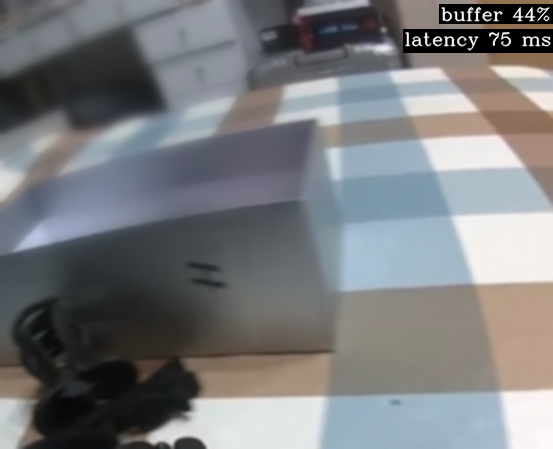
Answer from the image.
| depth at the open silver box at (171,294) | 188 mm. |
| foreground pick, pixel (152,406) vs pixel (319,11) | Pixel (152,406). |
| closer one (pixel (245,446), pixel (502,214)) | Pixel (245,446). |
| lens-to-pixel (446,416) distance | 152 mm. |
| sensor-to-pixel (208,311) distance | 190 mm. |
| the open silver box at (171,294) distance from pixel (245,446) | 65 mm. |
